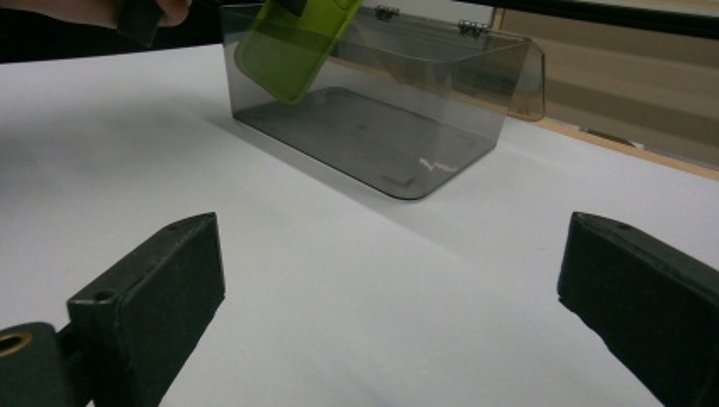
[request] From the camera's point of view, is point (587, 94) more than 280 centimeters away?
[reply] No
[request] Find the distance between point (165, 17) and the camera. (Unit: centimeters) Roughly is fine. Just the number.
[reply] 29
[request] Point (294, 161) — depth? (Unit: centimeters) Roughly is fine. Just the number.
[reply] 30
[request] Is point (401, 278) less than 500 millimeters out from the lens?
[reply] Yes
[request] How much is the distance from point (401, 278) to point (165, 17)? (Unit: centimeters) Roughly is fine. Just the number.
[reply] 27
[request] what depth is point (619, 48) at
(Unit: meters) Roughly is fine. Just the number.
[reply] 1.16
